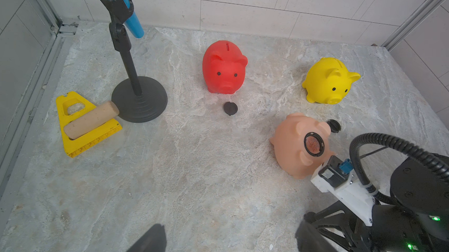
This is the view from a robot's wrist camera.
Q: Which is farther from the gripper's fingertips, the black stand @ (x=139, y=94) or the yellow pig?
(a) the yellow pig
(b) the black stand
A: (a) the yellow pig
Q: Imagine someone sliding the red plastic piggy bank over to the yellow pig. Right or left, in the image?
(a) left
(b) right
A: (b) right
